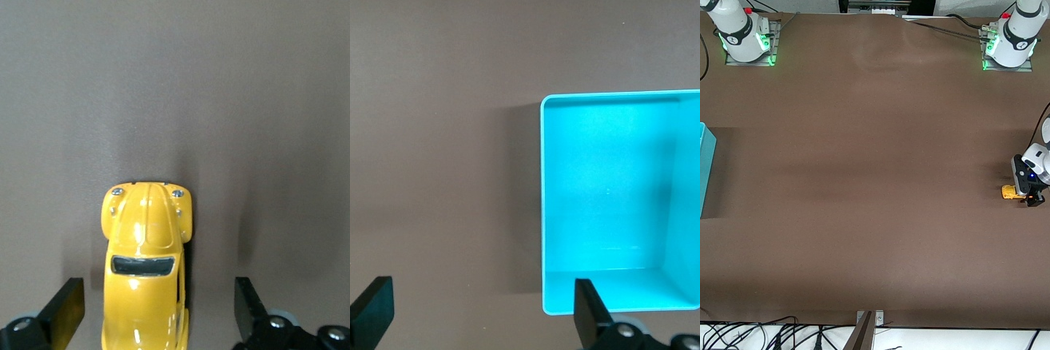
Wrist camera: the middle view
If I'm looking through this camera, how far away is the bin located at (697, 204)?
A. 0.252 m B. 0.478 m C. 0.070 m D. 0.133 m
B
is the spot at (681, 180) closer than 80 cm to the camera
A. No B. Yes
B
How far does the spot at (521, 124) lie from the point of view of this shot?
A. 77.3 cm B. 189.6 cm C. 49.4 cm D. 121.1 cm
C
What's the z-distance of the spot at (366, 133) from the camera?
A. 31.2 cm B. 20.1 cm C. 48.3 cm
C
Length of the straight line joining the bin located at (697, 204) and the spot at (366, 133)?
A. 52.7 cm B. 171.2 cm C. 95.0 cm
A
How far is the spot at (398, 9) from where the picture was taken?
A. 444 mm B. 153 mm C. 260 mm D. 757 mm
A
